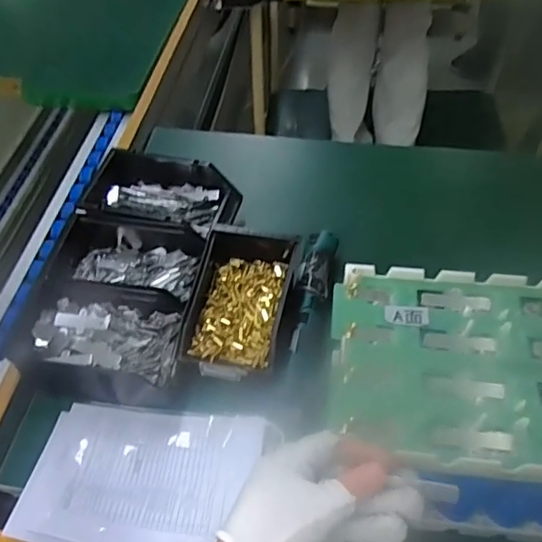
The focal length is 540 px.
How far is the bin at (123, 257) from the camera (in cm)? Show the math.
Opposite edges: (63, 240), (199, 270)
Real size ≈ 16.9 cm
Size in pixels = √((199 - 63)² + (270 - 240)²) = 139 px
Depth = focal length × real size / size in pixels = 540 × 16.9 / 139 = 65.7 cm
